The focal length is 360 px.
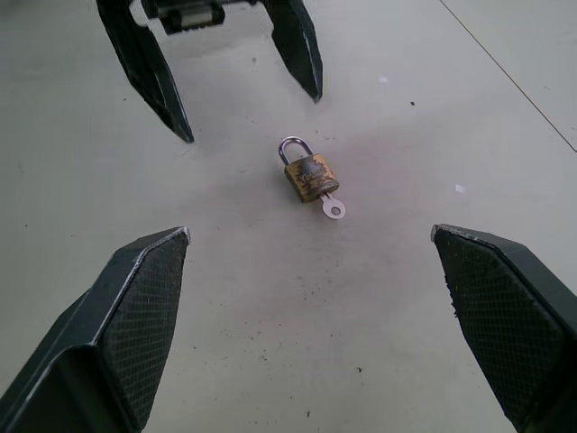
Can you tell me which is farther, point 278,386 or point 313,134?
point 313,134

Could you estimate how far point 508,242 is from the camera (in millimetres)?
76

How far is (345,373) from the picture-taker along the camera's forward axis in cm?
16.5

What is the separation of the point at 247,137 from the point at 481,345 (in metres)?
0.177

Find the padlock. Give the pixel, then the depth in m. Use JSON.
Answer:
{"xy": [310, 175], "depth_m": 0.206}

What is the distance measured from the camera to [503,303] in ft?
0.232

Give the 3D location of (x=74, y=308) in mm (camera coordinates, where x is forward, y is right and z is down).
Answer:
(62, -37, 16)

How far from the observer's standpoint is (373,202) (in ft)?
0.697

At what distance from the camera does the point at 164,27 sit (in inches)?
7.28

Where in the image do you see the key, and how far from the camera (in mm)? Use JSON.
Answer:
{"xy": [334, 207], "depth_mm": 208}

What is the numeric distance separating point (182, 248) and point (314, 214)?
0.117 m

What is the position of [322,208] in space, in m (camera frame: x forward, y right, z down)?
(0.207, 0.022, -0.004)

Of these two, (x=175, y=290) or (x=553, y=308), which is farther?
(x=175, y=290)

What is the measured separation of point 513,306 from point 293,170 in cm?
15.0

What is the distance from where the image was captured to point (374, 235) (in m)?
0.202

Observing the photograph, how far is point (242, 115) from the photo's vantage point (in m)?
0.228

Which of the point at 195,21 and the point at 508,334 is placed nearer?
the point at 508,334

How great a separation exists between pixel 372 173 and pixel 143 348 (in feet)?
0.596

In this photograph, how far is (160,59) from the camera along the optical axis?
0.524ft
